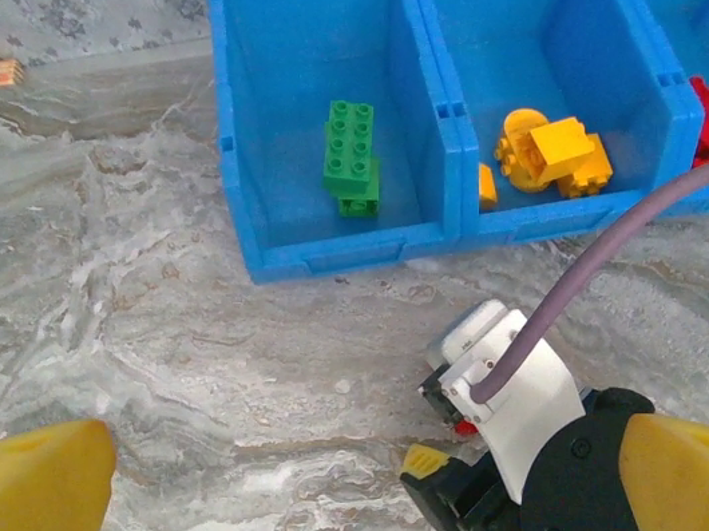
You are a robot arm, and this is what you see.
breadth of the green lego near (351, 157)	3 centimetres
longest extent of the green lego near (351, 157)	7 centimetres
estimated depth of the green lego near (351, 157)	36 centimetres
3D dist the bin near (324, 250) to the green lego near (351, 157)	7 centimetres
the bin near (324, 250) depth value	37 centimetres
